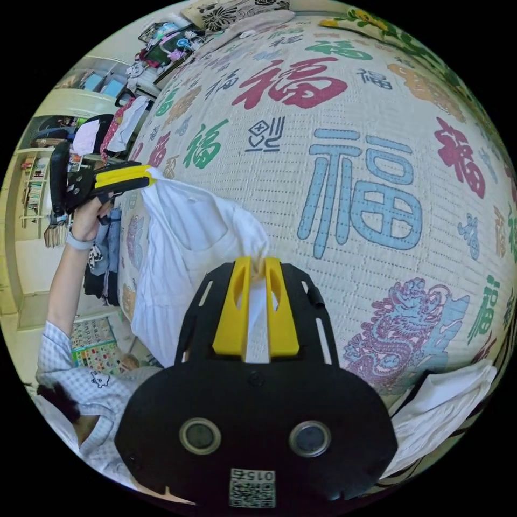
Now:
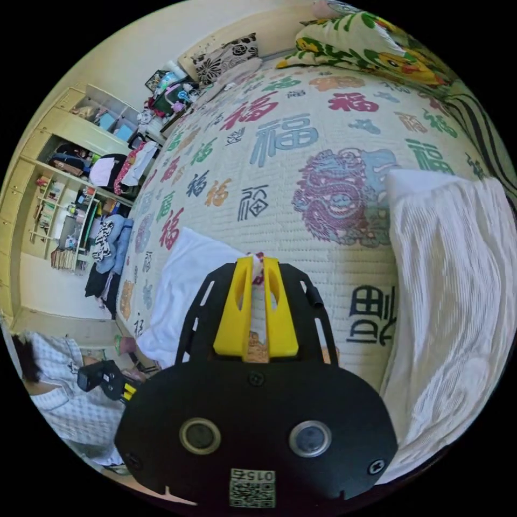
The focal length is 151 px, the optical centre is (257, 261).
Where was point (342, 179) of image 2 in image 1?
[407, 334]
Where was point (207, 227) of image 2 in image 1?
hidden
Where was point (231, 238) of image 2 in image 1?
[259, 346]
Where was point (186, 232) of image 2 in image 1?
hidden
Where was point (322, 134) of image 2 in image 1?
[426, 228]
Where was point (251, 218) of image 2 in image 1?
hidden
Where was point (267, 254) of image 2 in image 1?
hidden
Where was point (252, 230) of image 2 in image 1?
hidden
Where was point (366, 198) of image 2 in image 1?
[409, 361]
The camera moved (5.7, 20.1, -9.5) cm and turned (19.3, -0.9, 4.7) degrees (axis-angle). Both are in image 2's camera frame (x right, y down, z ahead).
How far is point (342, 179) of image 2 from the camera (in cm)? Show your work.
Same point in image 1: (407, 334)
Lens distortion: too large to triangulate
Depth ≈ 16.4 cm
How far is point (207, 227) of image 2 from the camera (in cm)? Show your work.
Same point in image 1: hidden, so can't triangulate
Depth ≈ 26.4 cm
